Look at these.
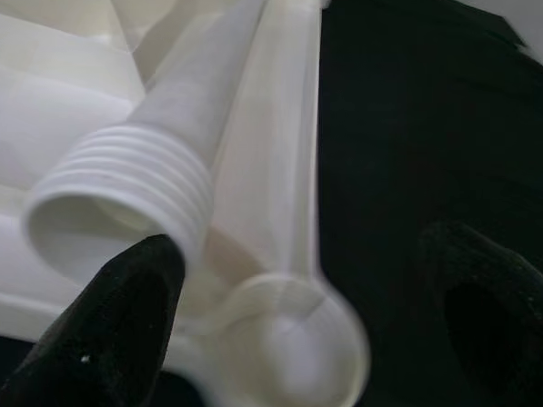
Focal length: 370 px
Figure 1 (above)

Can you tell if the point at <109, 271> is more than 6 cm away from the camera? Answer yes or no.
yes
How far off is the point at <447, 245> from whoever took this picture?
about 8.3 cm
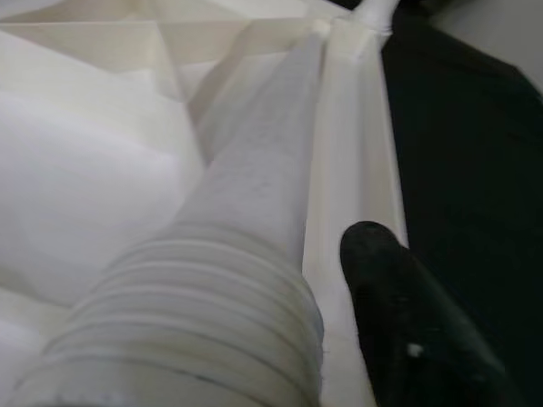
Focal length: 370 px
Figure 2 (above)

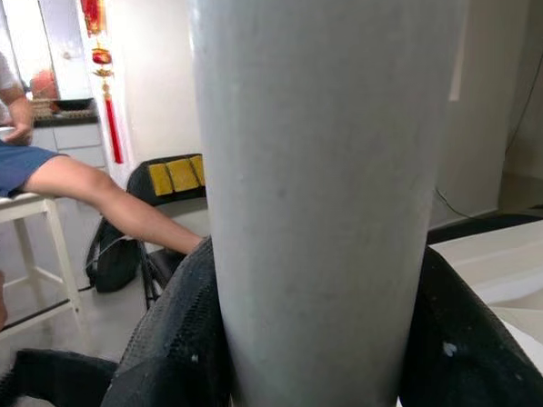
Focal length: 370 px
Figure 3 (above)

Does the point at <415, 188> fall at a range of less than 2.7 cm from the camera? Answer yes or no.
no
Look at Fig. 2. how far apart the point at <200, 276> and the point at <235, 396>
about 2.6 cm
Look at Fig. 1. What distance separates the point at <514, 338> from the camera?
about 6.5 cm
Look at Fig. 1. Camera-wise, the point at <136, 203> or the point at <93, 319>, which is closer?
the point at <93, 319>
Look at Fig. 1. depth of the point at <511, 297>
about 6.5 cm
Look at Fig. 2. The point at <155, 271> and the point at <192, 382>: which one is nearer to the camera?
the point at <192, 382>
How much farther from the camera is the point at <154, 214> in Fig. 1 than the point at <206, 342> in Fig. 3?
2.9 cm
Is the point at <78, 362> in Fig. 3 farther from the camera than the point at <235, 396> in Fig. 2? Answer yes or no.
yes
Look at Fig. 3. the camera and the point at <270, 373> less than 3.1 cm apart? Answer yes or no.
no
